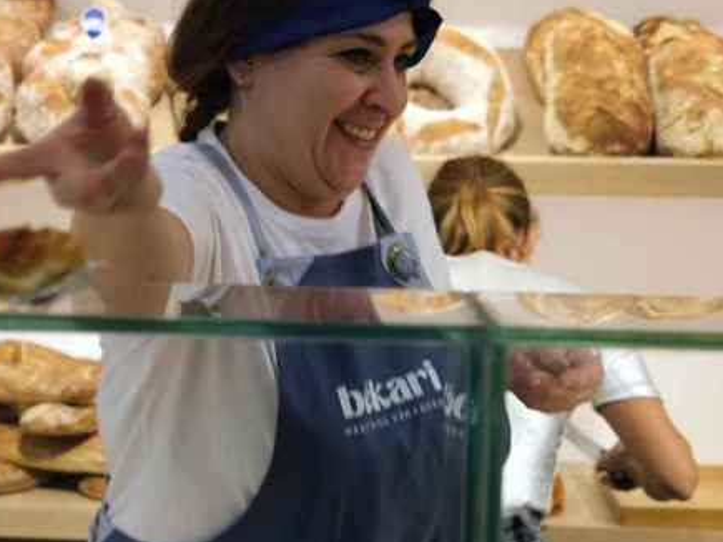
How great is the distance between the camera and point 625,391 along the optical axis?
1.53 meters

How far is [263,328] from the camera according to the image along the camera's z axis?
48.7 inches

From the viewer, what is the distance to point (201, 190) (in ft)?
6.71

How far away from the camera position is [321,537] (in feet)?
5.58

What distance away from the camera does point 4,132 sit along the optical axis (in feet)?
11.6

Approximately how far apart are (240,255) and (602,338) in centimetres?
84

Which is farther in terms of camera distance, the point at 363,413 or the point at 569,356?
the point at 363,413

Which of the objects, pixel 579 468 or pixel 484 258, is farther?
pixel 484 258

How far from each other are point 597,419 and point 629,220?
92.7 inches

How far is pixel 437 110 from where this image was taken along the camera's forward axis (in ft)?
11.6

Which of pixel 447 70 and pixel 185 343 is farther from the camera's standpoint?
pixel 447 70

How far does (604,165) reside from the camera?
342 cm

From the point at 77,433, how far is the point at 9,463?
15 cm

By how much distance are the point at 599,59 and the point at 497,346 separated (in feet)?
7.50

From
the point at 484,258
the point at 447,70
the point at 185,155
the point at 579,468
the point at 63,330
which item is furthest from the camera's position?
the point at 447,70

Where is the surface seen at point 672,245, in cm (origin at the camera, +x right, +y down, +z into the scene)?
(64, -5, 387)

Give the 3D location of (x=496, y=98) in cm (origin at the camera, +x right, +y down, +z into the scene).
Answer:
(25, -32, 351)

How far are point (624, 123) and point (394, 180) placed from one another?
1.18 m

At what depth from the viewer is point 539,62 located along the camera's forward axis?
11.7 ft

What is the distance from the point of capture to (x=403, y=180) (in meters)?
2.37

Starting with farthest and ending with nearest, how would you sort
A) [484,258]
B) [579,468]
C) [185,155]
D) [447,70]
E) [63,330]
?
[447,70], [484,258], [185,155], [579,468], [63,330]

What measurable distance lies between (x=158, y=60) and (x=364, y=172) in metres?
1.35

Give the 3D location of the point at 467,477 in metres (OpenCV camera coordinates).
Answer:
(0.08, 0.15, 1.35)
